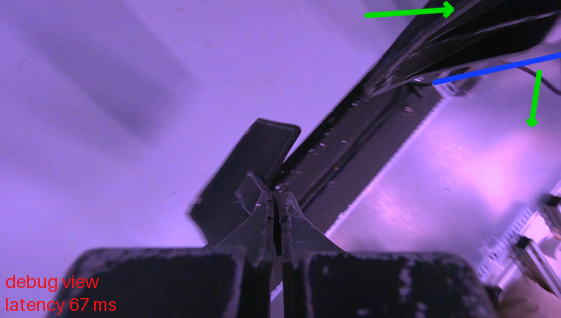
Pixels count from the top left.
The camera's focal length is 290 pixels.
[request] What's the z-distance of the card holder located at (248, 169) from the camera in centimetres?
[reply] 20.8 centimetres
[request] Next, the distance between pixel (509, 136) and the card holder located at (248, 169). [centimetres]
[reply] 62.0 centimetres
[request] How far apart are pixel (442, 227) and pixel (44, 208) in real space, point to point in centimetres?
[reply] 64.8 centimetres
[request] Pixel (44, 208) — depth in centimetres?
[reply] 34.8 centimetres
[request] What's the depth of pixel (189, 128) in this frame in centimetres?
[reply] 38.7 centimetres
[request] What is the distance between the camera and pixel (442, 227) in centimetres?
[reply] 55.8 centimetres
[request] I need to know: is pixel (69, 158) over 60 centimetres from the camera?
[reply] no
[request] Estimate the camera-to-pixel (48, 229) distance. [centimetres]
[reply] 35.3 centimetres
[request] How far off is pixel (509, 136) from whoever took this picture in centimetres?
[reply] 58.0 centimetres
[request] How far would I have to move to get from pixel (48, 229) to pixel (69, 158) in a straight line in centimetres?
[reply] 9.4 centimetres
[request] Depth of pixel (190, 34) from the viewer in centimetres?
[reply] 37.0 centimetres
